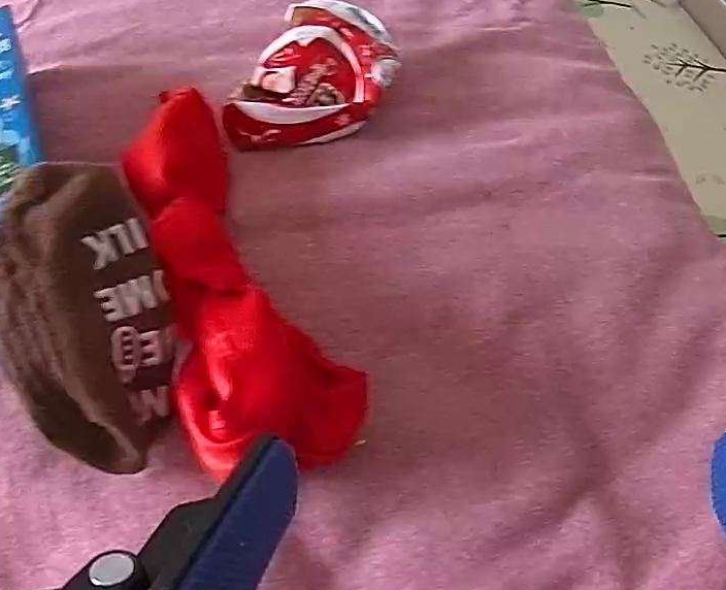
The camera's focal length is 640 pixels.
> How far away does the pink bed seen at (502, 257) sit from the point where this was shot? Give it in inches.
That's 9.9 in.
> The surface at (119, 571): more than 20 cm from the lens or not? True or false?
False.
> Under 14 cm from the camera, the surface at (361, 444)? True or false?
False.
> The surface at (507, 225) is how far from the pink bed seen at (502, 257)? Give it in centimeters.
approx 1.9 cm
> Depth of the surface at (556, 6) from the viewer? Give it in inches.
About 15.4 in from the camera.
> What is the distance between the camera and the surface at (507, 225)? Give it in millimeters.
The camera is 264 mm from the surface at (507, 225).
